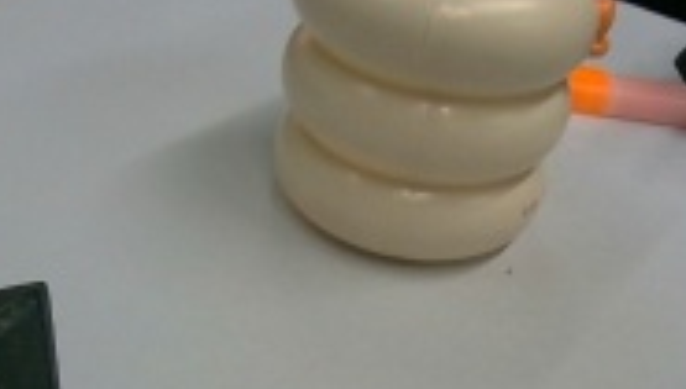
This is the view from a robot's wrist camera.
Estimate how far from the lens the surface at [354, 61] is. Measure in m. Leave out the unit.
0.25
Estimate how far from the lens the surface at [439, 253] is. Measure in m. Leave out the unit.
0.28
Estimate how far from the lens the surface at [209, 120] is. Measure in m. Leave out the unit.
0.36
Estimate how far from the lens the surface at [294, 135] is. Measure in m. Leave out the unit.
0.29
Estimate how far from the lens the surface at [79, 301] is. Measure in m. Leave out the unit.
0.25
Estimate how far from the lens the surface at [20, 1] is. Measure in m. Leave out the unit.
0.43
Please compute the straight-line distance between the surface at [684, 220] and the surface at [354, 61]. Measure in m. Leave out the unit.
0.18
